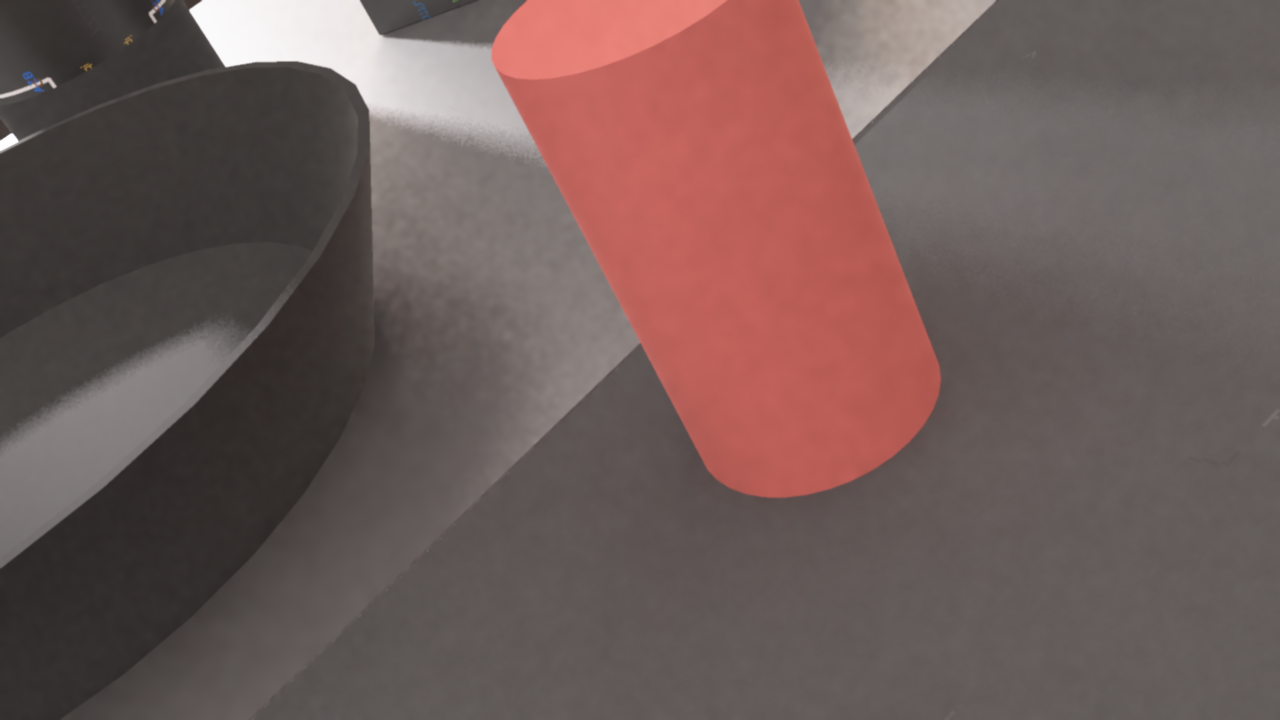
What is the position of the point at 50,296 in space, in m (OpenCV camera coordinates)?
(-0.175, -0.019, 0.434)

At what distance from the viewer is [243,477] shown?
279 mm

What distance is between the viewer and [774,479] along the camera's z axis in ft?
0.791

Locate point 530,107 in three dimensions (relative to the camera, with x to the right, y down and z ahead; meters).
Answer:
(-0.016, -0.036, 0.209)

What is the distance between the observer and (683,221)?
21.1 centimetres

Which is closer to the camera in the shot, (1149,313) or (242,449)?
(1149,313)

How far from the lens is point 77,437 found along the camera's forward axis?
360 millimetres

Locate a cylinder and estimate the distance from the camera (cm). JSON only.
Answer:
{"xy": [730, 228], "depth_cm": 21.1}

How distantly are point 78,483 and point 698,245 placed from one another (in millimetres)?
195

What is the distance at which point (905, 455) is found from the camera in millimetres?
239

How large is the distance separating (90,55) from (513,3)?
0.463 ft

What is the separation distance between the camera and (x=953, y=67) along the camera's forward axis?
332 mm

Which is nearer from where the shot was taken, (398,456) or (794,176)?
(794,176)

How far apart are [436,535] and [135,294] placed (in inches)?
7.23

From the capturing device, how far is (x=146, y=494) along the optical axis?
0.256m

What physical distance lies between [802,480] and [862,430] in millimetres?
13

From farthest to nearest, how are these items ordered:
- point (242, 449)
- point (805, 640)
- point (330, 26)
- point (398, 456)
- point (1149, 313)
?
point (330, 26) > point (398, 456) > point (242, 449) > point (1149, 313) > point (805, 640)

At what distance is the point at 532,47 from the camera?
213 millimetres
